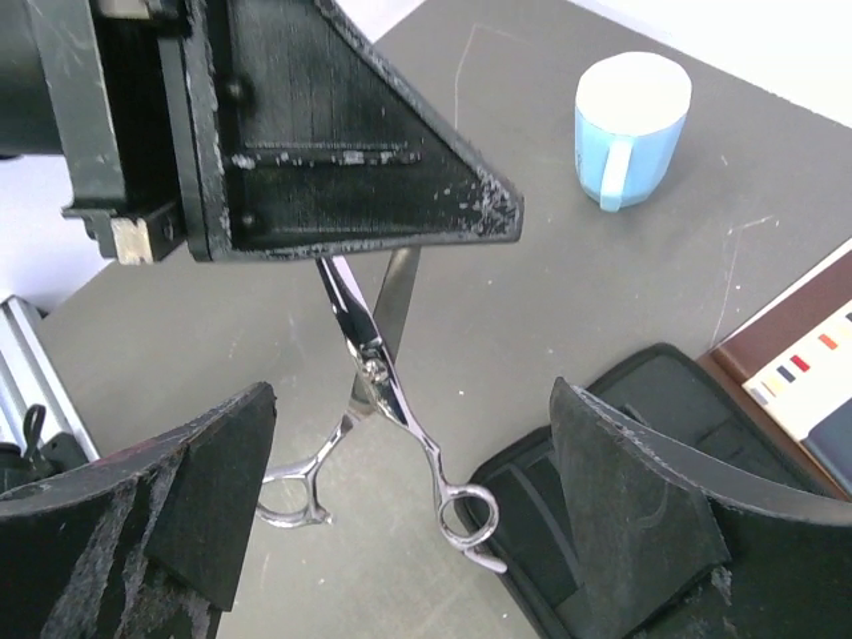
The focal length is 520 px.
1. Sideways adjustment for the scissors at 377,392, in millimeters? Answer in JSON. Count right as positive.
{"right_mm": -11}
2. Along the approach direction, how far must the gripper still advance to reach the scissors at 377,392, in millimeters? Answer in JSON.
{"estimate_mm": 9}
